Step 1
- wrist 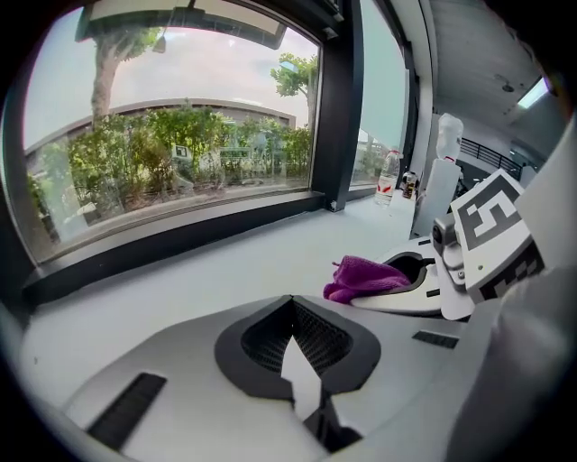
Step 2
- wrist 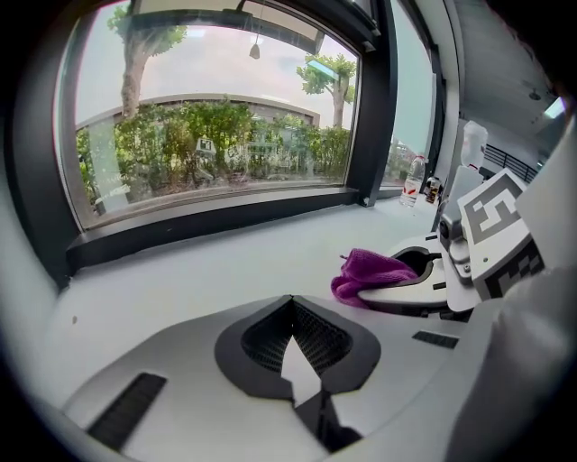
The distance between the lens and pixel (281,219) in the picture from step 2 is 13 inches.
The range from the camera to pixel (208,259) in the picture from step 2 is 8 inches.
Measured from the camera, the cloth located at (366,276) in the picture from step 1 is 5 inches away.
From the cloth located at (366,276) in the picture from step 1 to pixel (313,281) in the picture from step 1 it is 4 inches.
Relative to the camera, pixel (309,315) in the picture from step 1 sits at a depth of 3 inches.
